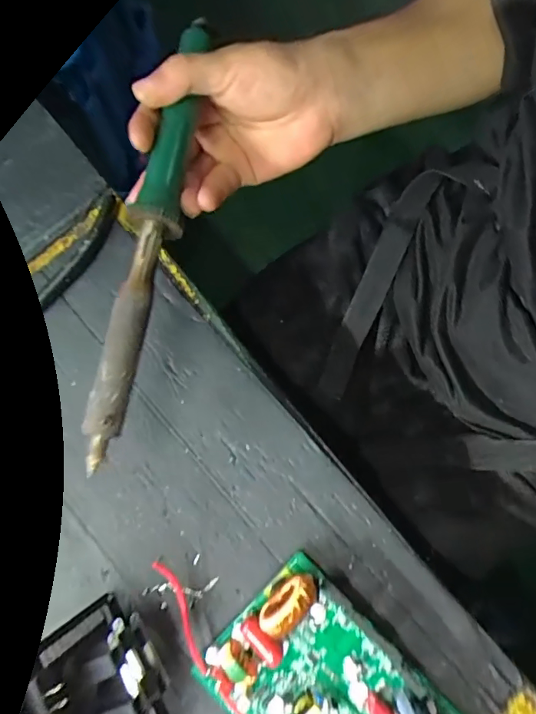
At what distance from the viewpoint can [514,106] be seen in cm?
34.0

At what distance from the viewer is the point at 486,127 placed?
1.185 feet

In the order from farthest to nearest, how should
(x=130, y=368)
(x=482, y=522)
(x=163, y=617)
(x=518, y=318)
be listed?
1. (x=482, y=522)
2. (x=518, y=318)
3. (x=163, y=617)
4. (x=130, y=368)

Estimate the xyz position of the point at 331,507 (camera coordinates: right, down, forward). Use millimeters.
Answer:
(41, 97, 301)

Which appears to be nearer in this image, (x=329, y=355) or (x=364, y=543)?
(x=364, y=543)

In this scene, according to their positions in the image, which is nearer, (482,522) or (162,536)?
(162,536)

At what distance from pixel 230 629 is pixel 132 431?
0.453ft

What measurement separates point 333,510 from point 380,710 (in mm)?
110

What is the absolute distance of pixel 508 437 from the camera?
371 millimetres

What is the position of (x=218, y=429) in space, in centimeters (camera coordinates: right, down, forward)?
(-3.3, 4.8, 31.2)

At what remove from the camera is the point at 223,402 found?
0.314 meters

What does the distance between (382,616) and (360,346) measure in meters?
0.206

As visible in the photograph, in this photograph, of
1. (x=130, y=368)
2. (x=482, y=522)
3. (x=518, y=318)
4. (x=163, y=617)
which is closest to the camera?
(x=130, y=368)

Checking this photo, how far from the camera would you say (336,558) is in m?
0.297

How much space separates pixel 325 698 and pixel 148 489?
16.4cm

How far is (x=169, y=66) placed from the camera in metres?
0.255

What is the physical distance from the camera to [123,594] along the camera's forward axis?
295 mm

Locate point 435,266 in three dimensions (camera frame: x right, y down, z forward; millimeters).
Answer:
(132, -71, 369)

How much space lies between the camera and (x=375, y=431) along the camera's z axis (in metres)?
0.405

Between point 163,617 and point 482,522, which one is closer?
point 163,617

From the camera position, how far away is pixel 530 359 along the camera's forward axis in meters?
0.334

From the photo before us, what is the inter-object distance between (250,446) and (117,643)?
0.130 metres

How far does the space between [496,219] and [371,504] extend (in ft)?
0.770
